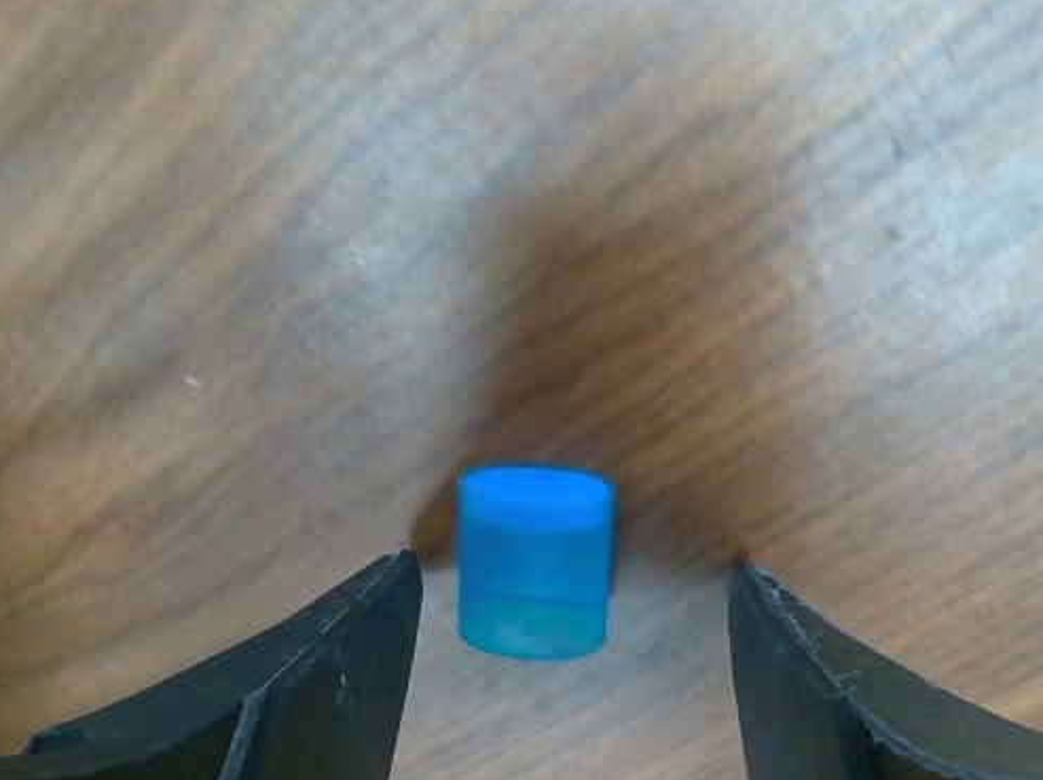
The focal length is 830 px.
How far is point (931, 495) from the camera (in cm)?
14.2
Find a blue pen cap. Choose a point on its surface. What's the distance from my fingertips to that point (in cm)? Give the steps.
Where the fingertips would meet: at (570, 576), depth ≈ 14.8 cm
Blue pen cap: at (534, 523), depth ≈ 13.7 cm
Forward = object depth - fingertip depth = 13.7 - 14.8 = -1.1 cm
Right of the fingertips ≈ -0.5 cm
Down from the fingertips ≈ -1.1 cm
Distance = √(forward² + right² + down²) = √((-1.1)² + (-0.5)² + (-1.1)²) = 1.6 cm
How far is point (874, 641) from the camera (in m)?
0.155
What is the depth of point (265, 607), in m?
0.160
